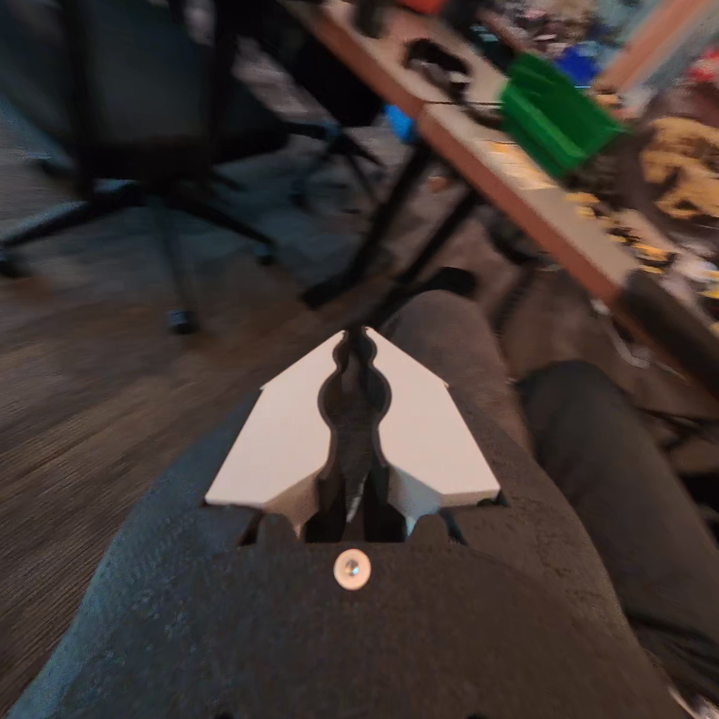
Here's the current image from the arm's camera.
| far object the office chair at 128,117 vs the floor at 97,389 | The floor. |
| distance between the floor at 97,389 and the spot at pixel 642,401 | 2.451 meters. |
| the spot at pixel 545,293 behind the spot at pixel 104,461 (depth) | 1.275 meters. |
